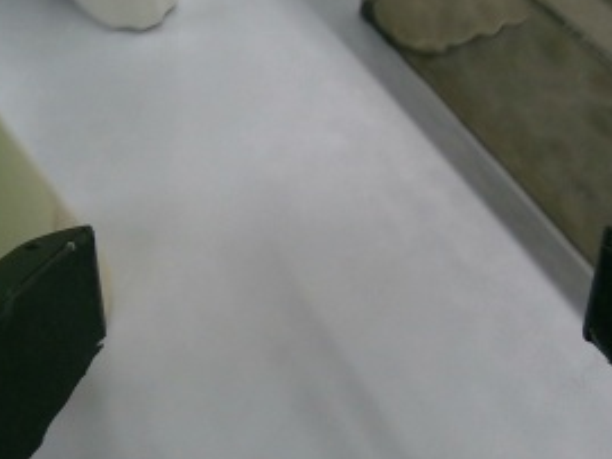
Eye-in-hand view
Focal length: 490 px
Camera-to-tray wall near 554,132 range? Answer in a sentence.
It's about 7.5 inches away.

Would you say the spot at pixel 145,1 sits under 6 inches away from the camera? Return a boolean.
False

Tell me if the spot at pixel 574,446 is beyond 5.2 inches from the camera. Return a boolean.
True

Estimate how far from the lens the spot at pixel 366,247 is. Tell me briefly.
Estimated at 8.2 inches.

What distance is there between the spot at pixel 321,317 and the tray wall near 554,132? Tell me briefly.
Roughly 4.6 inches.

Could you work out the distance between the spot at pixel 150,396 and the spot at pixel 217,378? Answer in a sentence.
My estimate is 1.0 inches.

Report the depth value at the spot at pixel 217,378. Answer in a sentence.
It's 7.2 inches away.

